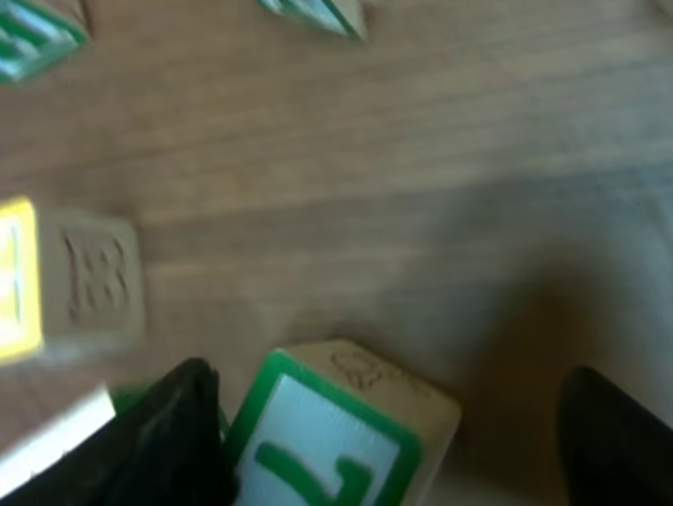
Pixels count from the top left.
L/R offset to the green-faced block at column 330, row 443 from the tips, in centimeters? 1.0 centimeters to the left
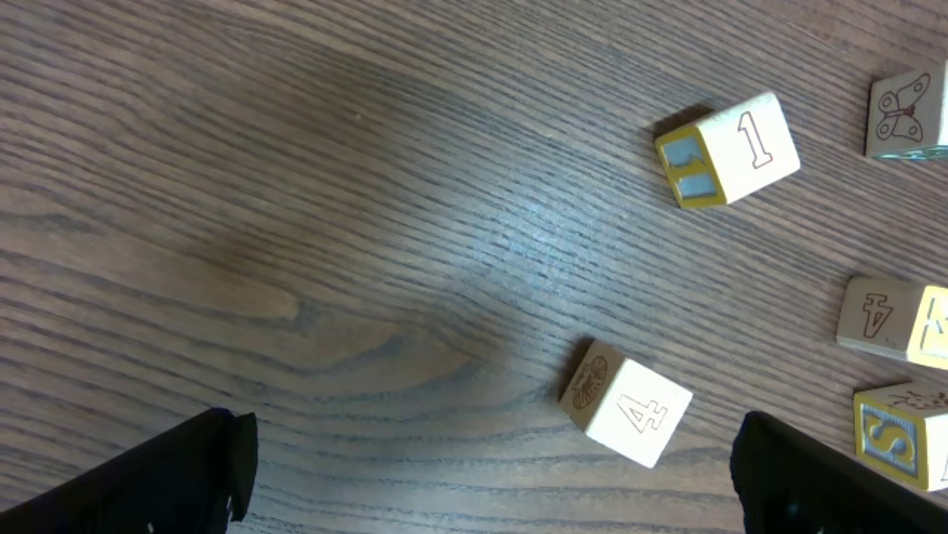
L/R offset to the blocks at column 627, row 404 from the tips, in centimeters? 5.2 centimeters to the right
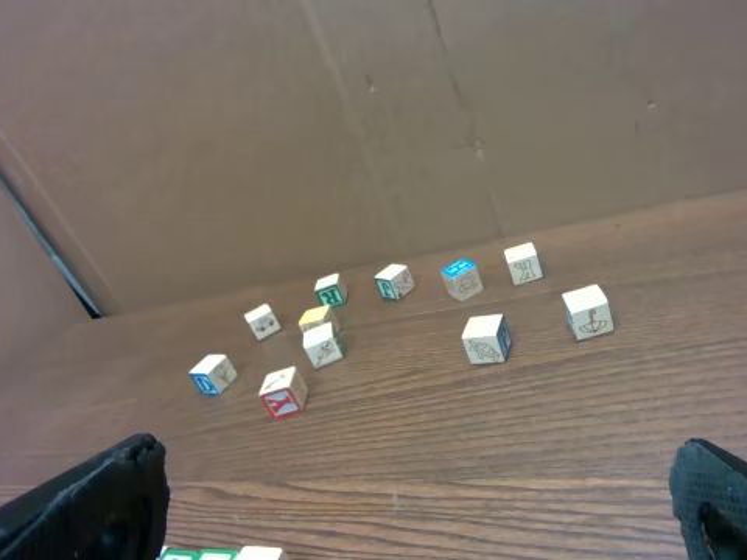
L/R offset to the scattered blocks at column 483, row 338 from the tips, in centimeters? 4.0 centimeters to the right
